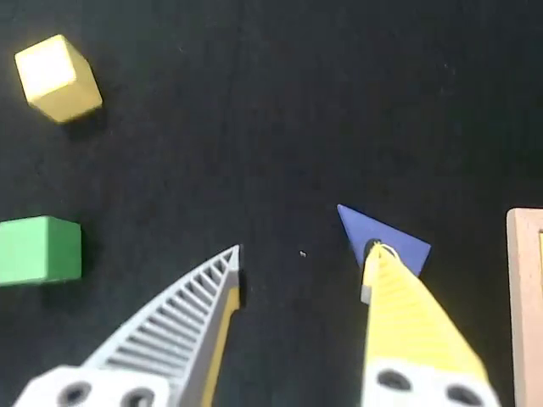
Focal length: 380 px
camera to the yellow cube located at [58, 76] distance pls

0.208 m

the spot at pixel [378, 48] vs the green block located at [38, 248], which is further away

The spot at pixel [378, 48]

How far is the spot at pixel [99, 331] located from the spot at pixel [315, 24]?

0.205 m

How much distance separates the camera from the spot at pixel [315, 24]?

0.224 m

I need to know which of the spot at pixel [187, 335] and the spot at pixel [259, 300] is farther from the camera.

The spot at pixel [259, 300]

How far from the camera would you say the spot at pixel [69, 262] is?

0.198 m

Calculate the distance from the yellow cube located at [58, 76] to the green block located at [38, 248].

0.092 m

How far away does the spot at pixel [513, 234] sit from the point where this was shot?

0.177 m

